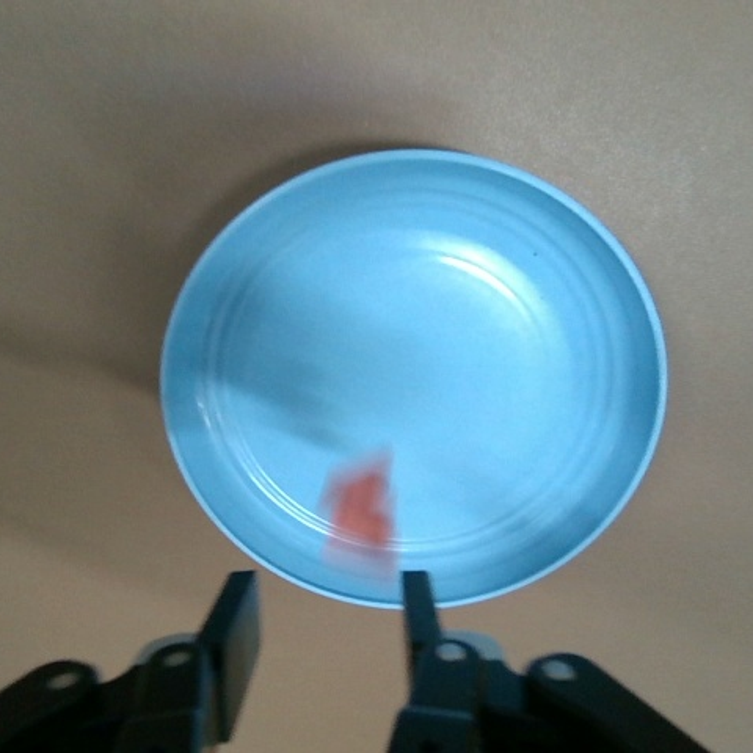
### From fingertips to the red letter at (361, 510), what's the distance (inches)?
4.5 in

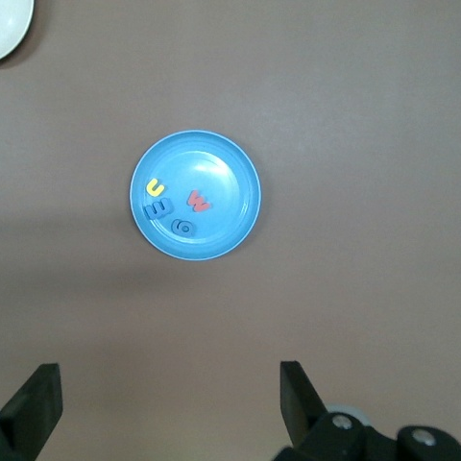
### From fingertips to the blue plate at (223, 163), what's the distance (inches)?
17.3 in

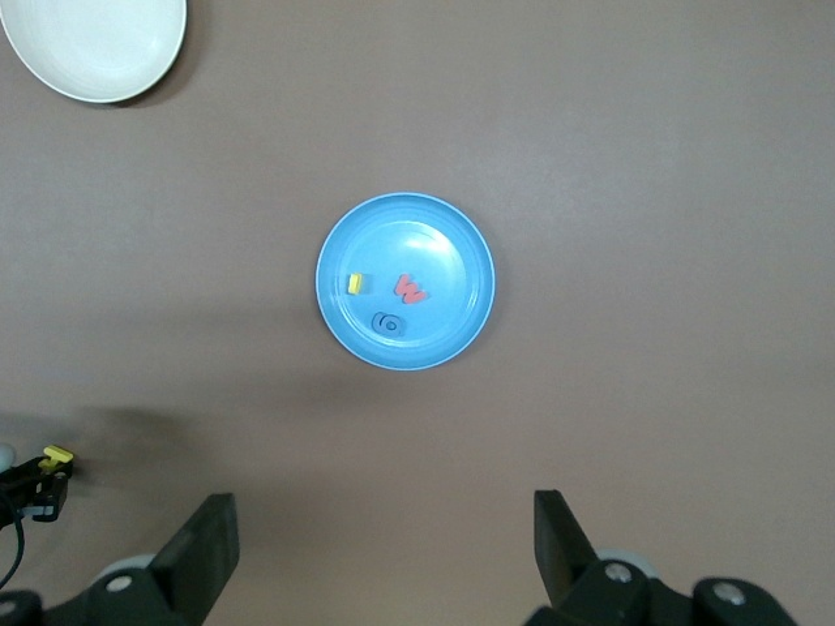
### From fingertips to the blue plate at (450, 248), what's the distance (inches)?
16.8 in

